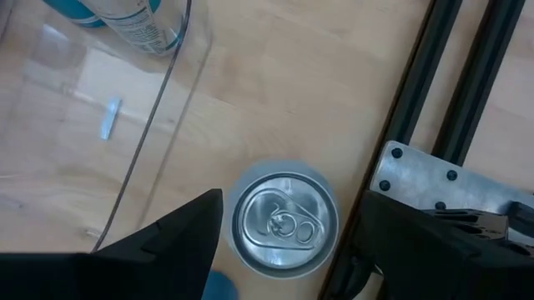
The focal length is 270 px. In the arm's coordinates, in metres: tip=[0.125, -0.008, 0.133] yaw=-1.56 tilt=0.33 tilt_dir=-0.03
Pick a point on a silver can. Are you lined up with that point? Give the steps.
Silver can: pixel (284, 218)
Spot straight below the gripper: (289, 186)
Gap right in the picture ≈ -0.002 m
Gap up in the picture ≈ -0.016 m
Picture right, in the arm's axes = (cos(yaw), sin(yaw)) = (cos(-1.56), sin(-1.56)) = (0.011, -1.000)
Picture up, in the arm's axes = (-sin(yaw), cos(yaw)) = (1.000, 0.011)
Move = gap right × picture right + gap up × picture up = -0.002 × (0.011, -1.000) + (-0.016) × (1.000, 0.011) = (-0.016, 0.002) m
Goal = tip + move = (0.125, -0.008) + (-0.016, 0.002) = (0.109, -0.006) m
Distance to move = √((-0.016)² + 0.002²) = 0.016 m
Lined up (within 0.02 m)? 0.016 < 0.02, so yes
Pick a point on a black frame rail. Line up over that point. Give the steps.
Black frame rail: pixel (481, 82)
Spot straight below the gripper: (289, 186)
Gap right in the picture ≈ 0.191 m
Gap up in the picture ≈ 0.080 m
Picture right, in the arm's axes = (cos(yaw), sin(yaw)) = (cos(-1.56), sin(-1.56)) = (0.011, -1.000)
Picture up, in the arm's axes = (-sin(yaw), cos(yaw)) = (1.000, 0.011)
Move = gap right × picture right + gap up × picture up = 0.191 × (0.011, -1.000) + 0.080 × (1.000, 0.011) = (0.082, -0.190) m
Goal = tip + move = (0.125, -0.008) + (0.082, -0.190) = (0.207, -0.198) m
Distance to move = √(0.082² + (-0.190)²) = 0.207 m
Lined up before the move (within 0.02 m)? 0.207 ≥ 0.02, so no
